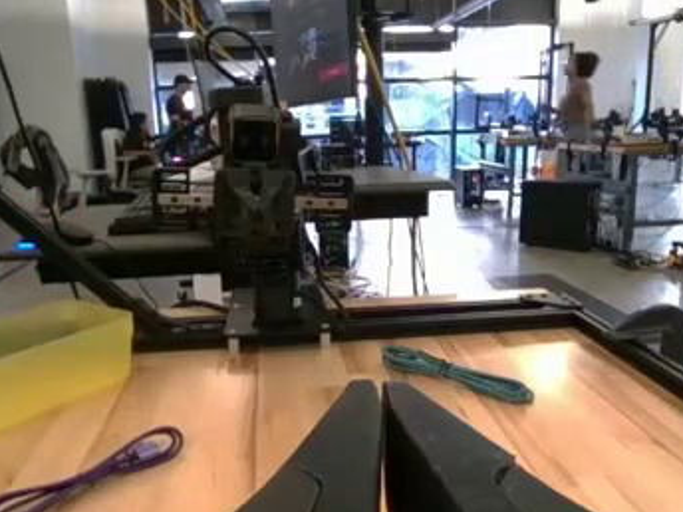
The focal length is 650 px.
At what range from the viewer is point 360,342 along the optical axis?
2.492ft

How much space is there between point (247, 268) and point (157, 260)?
13.34 inches

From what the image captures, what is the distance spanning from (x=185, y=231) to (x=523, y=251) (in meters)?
4.502

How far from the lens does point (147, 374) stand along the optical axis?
675mm

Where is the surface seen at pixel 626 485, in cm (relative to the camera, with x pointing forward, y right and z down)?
(45.4, 20.5, 16.5)

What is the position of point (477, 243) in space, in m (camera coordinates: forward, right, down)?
(5.323, 1.118, -0.101)

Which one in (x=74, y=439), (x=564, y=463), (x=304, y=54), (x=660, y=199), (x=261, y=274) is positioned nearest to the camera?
(x=564, y=463)

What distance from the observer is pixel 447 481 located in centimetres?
6.9

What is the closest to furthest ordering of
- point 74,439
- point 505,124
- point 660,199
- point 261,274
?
point 74,439
point 261,274
point 660,199
point 505,124

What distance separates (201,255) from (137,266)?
0.350 feet

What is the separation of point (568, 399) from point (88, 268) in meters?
0.530

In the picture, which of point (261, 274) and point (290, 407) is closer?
point (290, 407)

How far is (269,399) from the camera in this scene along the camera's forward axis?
1.993ft

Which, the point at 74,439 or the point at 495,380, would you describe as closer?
the point at 74,439

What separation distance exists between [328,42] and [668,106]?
532.7 centimetres

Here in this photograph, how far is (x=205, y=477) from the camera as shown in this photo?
47.3 centimetres

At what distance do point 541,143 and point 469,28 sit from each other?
1194mm

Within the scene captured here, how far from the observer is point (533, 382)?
0.639 m

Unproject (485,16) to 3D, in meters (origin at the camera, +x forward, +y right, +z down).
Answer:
(5.656, 1.237, -2.055)

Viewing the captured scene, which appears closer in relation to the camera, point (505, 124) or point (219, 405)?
point (219, 405)

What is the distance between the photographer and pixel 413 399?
9.5 cm

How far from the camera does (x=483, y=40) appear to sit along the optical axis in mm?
5675

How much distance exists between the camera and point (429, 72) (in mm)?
5694
